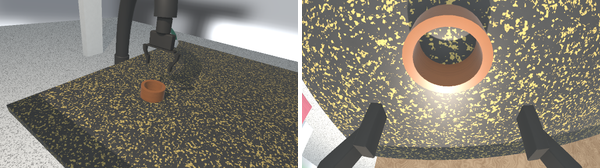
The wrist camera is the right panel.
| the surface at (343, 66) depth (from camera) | 22.8 cm |
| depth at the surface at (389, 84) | 25.5 cm |
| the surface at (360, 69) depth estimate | 23.4 cm |
